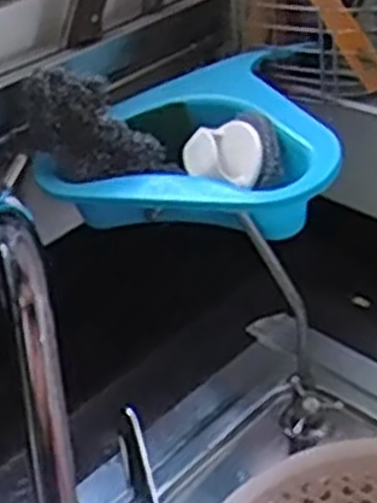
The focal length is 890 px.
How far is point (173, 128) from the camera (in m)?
0.683
